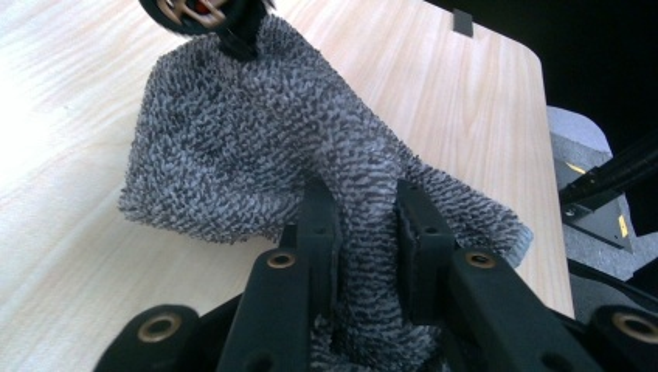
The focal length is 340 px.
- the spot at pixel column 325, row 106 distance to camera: 9 centimetres.
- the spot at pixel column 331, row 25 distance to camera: 28 centimetres.
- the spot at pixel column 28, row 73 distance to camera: 18 centimetres.
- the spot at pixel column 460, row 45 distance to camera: 32 centimetres.
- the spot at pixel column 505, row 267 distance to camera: 7 centimetres.
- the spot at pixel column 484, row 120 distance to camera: 26 centimetres.
